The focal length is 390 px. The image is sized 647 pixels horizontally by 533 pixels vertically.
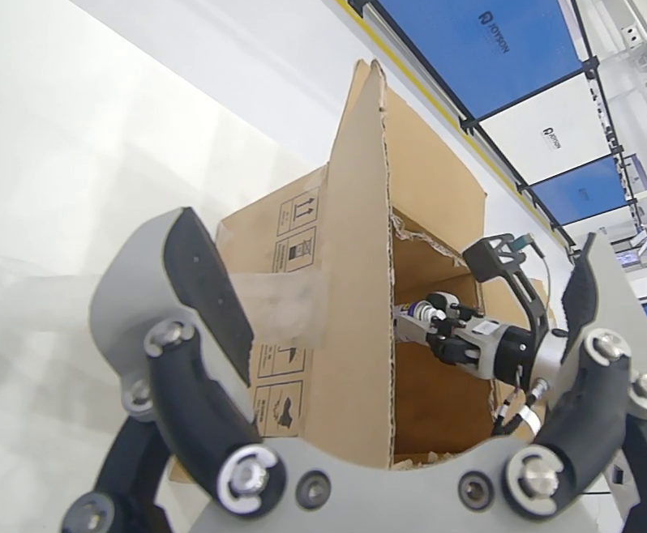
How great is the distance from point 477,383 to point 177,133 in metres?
0.45

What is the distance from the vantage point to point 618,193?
3768 mm

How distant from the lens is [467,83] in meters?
2.65

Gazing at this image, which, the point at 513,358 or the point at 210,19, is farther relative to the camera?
the point at 210,19

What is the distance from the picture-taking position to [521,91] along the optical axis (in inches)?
104.60

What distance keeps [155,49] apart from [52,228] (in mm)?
1070

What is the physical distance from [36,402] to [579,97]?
3510mm

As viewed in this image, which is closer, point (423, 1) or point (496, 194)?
point (423, 1)

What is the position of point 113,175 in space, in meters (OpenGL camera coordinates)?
(-0.187, 0.083, -0.371)

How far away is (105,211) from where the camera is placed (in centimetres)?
36.0

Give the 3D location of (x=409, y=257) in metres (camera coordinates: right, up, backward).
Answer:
(0.109, 0.011, -0.483)

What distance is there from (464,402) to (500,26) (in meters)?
2.62

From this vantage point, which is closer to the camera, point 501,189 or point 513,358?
point 513,358

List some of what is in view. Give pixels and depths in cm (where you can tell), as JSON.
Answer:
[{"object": "box", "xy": [354, 292]}, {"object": "can", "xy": [418, 313], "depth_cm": 43.7}]

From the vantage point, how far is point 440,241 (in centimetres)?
44.7

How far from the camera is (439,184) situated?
1.463 ft

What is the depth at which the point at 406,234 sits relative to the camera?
16.45 inches

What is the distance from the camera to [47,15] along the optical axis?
0.35m
